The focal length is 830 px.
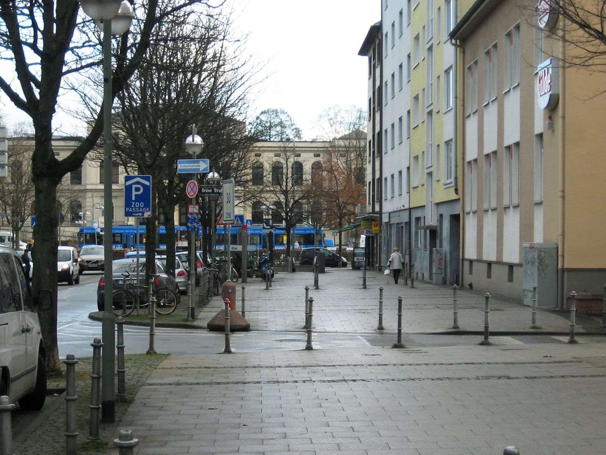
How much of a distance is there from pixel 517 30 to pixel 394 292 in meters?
10.6

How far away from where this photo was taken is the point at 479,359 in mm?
12885

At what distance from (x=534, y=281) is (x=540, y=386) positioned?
40.1 feet

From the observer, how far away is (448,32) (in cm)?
3824

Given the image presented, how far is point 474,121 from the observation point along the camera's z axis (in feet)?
106

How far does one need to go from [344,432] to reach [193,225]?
16.0 meters

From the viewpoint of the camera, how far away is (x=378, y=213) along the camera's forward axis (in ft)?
200

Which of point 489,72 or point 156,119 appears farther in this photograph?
point 489,72

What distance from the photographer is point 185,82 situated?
2535cm

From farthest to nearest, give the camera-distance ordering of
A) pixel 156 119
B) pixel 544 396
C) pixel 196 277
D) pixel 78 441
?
pixel 196 277 → pixel 156 119 → pixel 544 396 → pixel 78 441

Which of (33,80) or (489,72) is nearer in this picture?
(33,80)

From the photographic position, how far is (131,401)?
9.14m

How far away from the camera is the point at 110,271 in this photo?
7.98 meters

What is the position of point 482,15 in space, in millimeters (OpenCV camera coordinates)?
(6553, -7741, 30383)

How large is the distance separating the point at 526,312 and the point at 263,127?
17.1m

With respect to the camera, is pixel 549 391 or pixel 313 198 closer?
pixel 549 391

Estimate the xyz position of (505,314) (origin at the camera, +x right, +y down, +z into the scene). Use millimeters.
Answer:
(5152, 2208, 21167)

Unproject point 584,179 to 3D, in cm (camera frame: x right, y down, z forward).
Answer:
(725, -125, 2144)

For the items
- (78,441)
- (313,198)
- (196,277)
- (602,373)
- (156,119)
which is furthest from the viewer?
(313,198)

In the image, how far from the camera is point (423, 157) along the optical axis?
144 ft

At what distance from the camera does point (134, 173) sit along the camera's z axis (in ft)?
102

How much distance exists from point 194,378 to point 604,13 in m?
11.6

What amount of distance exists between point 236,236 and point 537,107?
4407 cm
